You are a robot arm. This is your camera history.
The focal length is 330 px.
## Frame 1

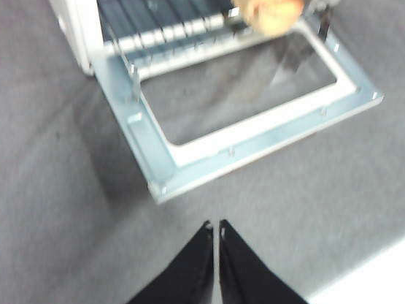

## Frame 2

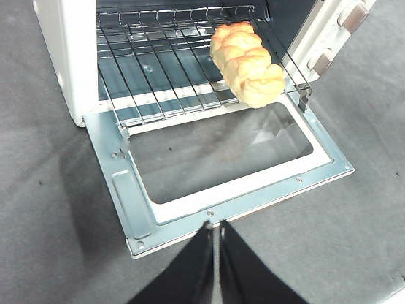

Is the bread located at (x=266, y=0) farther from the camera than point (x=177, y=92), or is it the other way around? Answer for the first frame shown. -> Point (x=177, y=92).
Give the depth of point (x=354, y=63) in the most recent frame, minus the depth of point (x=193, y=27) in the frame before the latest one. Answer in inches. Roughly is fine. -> 9 in.
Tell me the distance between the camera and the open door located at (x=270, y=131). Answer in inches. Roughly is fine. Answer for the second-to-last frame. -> 13 in.
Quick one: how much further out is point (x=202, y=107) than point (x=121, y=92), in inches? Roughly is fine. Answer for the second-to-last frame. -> 2 in.
